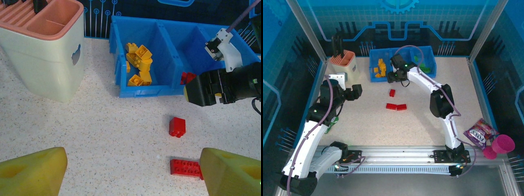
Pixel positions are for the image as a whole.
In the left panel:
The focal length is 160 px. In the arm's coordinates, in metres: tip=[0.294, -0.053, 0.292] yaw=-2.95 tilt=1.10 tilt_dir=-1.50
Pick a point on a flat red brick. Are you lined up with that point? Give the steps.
Flat red brick: pixel (185, 167)
Spot straight below the gripper: (101, 192)
Error right in the image ≈ 0.184 m
Error up in the image ≈ 0.053 m
Image right, in the arm's axes = (cos(yaw), sin(yaw)) = (cos(-2.95), sin(-2.95)) = (-0.982, -0.190)
Image up, in the arm's axes = (-sin(yaw), cos(yaw)) = (0.190, -0.982)
Move = error right · image right + error up · image up = 0.184 · (-0.982, -0.190) + 0.053 · (0.190, -0.982) = (-0.171, -0.087) m
Goal = tip + move = (0.294, -0.053) + (-0.171, -0.087) = (0.123, -0.140) m
Distance to move = √((-0.171)² + (-0.087)²) = 0.192 m
Lined up (within 0.02 m)? 0.192 ≥ 0.02, so no
